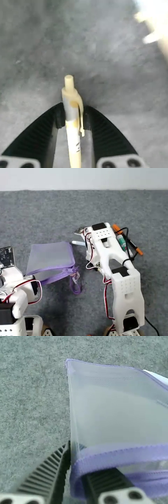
point-to-point distance the point at (45, 39)–the slim cream pen at pixel (71, 108): 0.049 metres
the slim cream pen at pixel (71, 108) depth: 0.111 metres
distance from camera to the point at (110, 56): 0.092 metres
sensor-to-point at (82, 69) distance: 0.100 metres
